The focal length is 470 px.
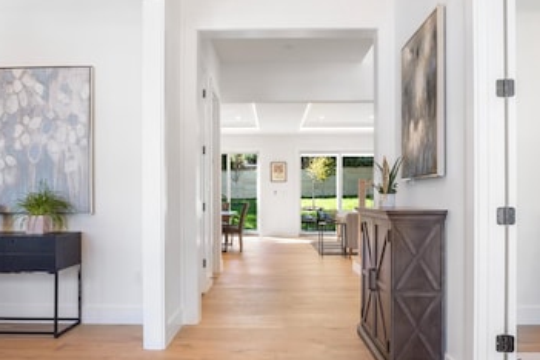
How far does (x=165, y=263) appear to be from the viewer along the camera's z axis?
10.6ft

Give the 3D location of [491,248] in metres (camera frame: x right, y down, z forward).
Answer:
(1.05, 0.33, 2.21)

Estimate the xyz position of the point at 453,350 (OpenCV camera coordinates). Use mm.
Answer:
(984, 918, 2473)

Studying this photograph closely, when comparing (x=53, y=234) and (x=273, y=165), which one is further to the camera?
(x=273, y=165)

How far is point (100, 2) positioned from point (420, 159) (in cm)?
285

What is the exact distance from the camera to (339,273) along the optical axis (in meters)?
6.38

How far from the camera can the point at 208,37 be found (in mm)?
4028

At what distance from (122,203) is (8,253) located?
91cm

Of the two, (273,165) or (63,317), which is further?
(273,165)

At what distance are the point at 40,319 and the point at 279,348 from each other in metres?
1.99

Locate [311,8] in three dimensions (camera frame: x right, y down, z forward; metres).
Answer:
(0.33, -1.35, 3.82)

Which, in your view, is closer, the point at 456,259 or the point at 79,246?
the point at 456,259

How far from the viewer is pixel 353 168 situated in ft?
42.4

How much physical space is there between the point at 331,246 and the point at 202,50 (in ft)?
19.4

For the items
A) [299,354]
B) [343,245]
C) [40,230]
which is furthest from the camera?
[343,245]

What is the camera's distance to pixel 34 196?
12.0 ft

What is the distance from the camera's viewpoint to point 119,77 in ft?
12.7

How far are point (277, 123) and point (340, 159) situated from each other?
2.34m

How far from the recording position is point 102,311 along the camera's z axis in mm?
3759

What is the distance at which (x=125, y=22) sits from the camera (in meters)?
3.91

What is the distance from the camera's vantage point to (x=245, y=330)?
3542mm

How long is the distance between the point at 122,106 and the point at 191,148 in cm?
66

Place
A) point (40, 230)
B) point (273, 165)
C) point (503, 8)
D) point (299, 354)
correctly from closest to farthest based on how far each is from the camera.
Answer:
point (503, 8) → point (299, 354) → point (40, 230) → point (273, 165)
